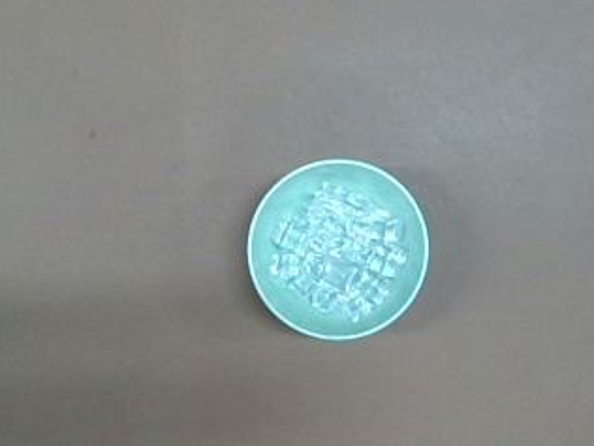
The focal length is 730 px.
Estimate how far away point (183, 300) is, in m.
0.602
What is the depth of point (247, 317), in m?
0.602
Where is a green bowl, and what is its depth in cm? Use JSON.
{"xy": [367, 179], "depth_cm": 56.1}
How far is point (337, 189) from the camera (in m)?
0.571
